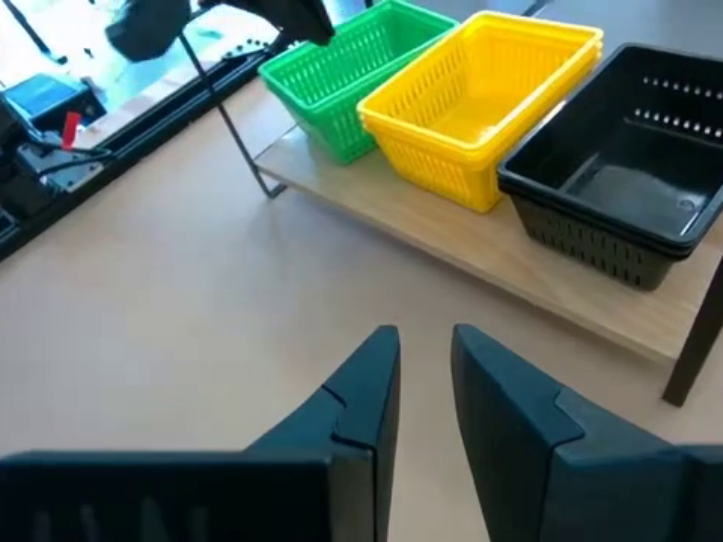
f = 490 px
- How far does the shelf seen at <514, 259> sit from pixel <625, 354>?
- The distance is about 0.095 m.
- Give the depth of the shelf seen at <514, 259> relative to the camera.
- Estimated at 0.332 m.
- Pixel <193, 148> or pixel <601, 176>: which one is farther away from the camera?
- It would be pixel <193, 148>.
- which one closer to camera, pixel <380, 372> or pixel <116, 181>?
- Should be pixel <380, 372>.
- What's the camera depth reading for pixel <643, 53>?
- 0.327 m from the camera.
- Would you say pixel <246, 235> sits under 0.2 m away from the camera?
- no
